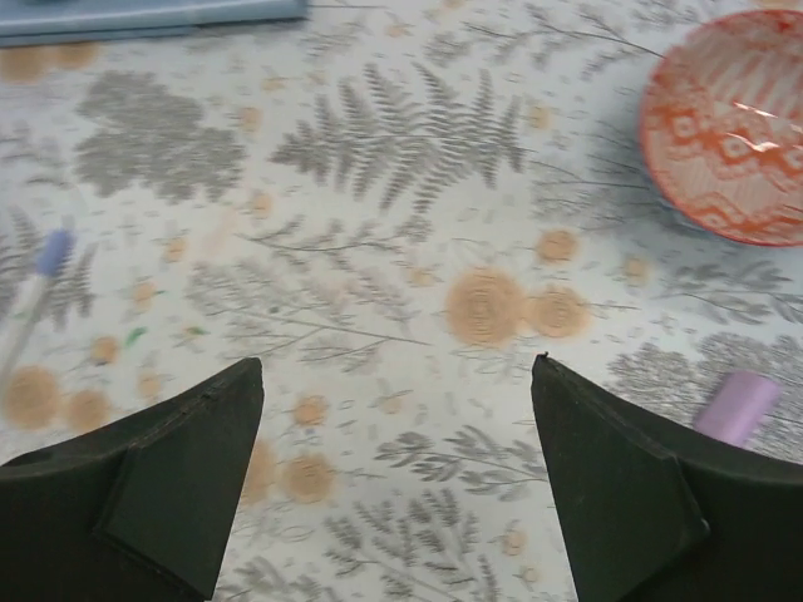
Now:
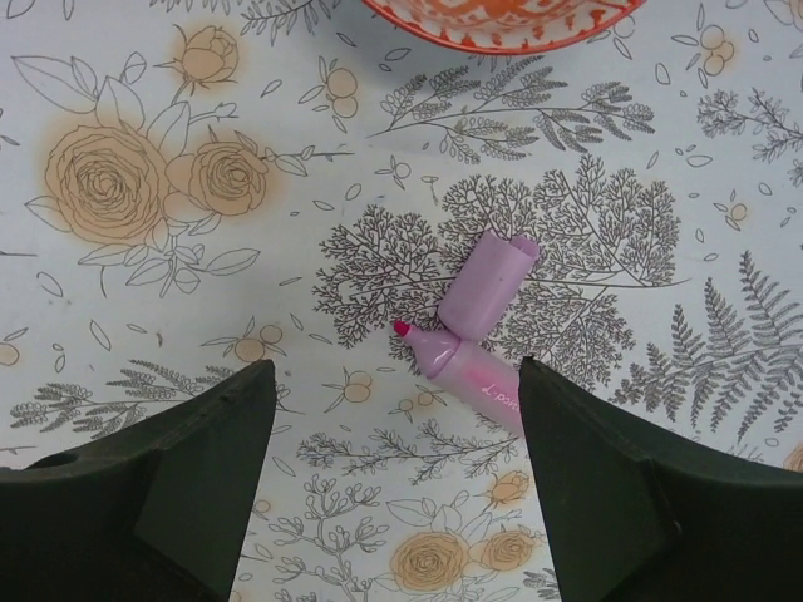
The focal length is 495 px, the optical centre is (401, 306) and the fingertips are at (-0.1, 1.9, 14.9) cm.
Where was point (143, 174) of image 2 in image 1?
[505, 305]
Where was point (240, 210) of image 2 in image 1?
[559, 334]
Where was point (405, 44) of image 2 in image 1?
[677, 248]
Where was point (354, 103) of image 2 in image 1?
[641, 278]
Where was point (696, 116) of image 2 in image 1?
out of view
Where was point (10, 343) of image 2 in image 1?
[396, 398]
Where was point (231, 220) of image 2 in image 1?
[552, 340]
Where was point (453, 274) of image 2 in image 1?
[704, 400]
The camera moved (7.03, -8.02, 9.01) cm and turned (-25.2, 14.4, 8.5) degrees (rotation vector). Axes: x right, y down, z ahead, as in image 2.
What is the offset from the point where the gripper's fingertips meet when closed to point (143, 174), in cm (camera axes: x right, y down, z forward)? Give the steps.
Match in image 1: (505, 305)
Lens distortion: small
Without the rotation = (505, 305) rotated by (25.2, -14.4, -8.5) degrees = (363, 66)
Parallax in x = 363 - 143 = 220 px
Pixels from centre = 363 - 401 = -38 px
Depth = (focal length × move right - pixels from centre × move ahead) / parallax = (495 × 7.03 - (-38) × 9.01) / 220 = (3479.85 - (-342.38)) / 220 = 3822.23 / 220 = 17.4 cm
Right of the camera = (x - centre x) × depth / focal length = (143 - 401) × 17.4 / 495 = -9.1 cm
Down from the camera = (y - centre y) × depth / focal length = (174 - 306) × 17.4 / 495 = -4.6 cm
Offset = (right, down, depth) - fingertips = (-9.1, -4.6, 17.4) - (-0.1, 1.9, 14.9) = (-9.0, -6.5, 2.5) cm
Would the fingertips close on that exact spot? no
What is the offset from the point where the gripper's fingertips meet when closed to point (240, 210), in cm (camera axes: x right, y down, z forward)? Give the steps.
Match in image 1: (559, 334)
Lens distortion: small
Without the rotation = (559, 334) rotated by (25.2, -14.4, -8.5) degrees = (421, 94)
Parallax in x = 421 - 240 = 181 px
Pixels from centre = 421 - 401 = 20 px
Depth = (focal length × move right - pixels from centre × move ahead) / parallax = (495 × 7.03 - 20 × 9.01) / 181 = (3479.85 - 180.2) / 181 = 3299.65 / 181 = 18.2 cm
Right of the camera = (x - centre x) × depth / focal length = (240 - 401) × 18.2 / 495 = -5.9 cm
Down from the camera = (y - centre y) × depth / focal length = (210 - 306) × 18.2 / 495 = -3.5 cm
Offset = (right, down, depth) - fingertips = (-5.9, -3.5, 18.2) - (-0.1, 1.9, 14.9) = (-5.8, -5.4, 3.3) cm
Would the fingertips close on that exact spot? no
